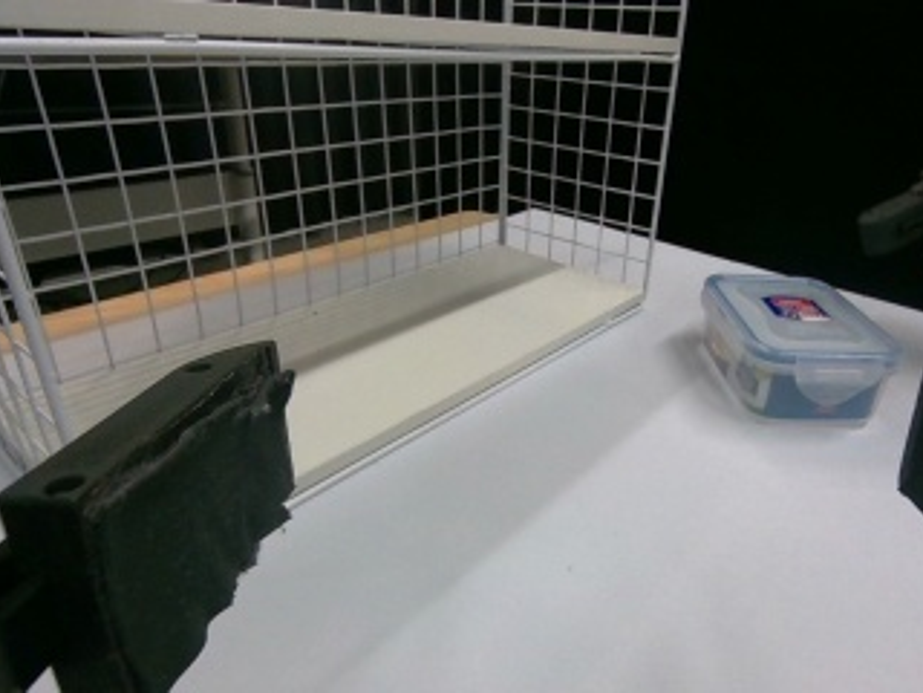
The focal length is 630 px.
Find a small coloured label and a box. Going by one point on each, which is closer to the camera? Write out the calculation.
Small coloured label: at (797, 310), depth ≈ 39.8 cm
Box: at (806, 356), depth ≈ 34.8 cm
Compare the depths: 34.8 < 39.8
Closer to the camera: box
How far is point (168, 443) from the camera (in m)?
0.066
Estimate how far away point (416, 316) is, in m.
0.439
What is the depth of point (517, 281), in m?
0.507
